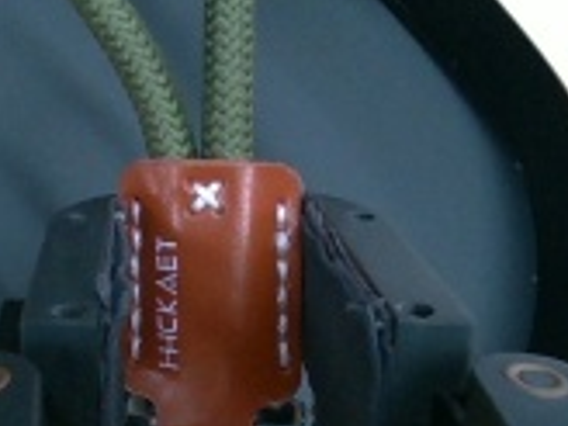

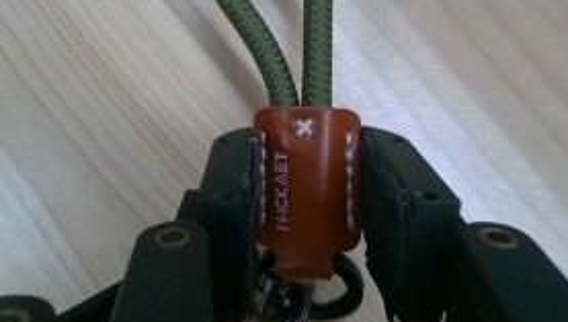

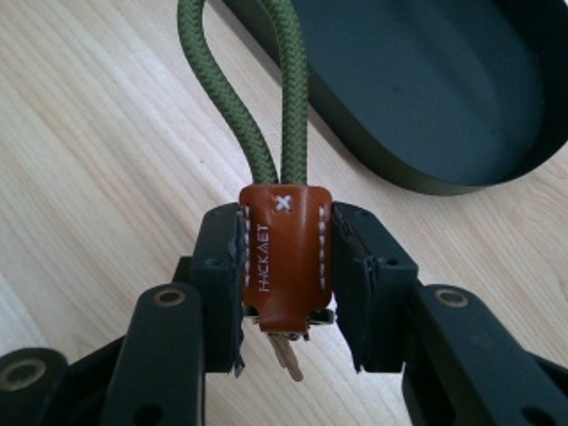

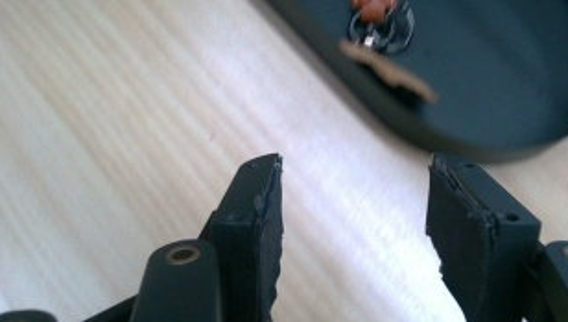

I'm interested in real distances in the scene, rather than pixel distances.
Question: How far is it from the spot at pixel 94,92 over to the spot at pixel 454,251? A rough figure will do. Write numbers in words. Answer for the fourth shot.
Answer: eight inches

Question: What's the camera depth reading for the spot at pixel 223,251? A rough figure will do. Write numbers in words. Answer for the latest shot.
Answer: three inches

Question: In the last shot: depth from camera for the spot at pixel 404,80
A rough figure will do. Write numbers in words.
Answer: eight inches

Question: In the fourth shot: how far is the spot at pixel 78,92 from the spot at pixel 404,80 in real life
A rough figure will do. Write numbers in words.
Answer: seven inches

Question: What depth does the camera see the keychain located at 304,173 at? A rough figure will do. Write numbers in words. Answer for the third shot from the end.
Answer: three inches

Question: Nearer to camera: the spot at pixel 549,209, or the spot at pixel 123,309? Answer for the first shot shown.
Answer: the spot at pixel 123,309

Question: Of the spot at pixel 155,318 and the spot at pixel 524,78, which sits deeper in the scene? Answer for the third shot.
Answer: the spot at pixel 524,78

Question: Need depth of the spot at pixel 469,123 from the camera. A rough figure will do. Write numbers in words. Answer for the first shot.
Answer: nine inches

